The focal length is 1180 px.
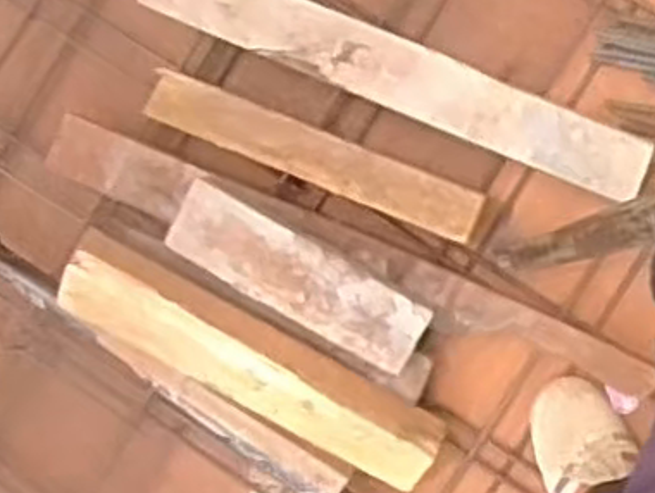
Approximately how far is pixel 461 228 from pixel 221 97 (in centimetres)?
26.8

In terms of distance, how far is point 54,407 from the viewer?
1.326 m

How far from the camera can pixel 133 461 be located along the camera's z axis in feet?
4.287

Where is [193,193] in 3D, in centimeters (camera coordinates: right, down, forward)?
(-12.8, -5.1, 114.6)

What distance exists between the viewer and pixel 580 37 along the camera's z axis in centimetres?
118.9

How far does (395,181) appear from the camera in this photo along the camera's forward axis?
3.728 ft

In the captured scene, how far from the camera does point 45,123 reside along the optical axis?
1326 mm

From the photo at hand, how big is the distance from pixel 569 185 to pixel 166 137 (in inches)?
16.87

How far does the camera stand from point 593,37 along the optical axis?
1184 millimetres

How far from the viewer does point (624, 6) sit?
3.878ft

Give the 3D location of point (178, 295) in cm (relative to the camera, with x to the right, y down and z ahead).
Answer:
(-14.3, 4.7, 115.4)

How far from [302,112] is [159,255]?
0.708 feet

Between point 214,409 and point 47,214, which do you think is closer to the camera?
point 214,409

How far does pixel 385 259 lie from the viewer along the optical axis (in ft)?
3.828

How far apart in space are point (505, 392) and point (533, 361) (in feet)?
0.143

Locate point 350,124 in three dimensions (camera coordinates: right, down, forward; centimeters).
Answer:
(2.5, -12.8, 123.9)

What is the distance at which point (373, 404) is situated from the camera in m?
1.148

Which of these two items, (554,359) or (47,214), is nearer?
(554,359)

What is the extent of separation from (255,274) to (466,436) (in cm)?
28.8

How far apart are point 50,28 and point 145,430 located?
445 mm
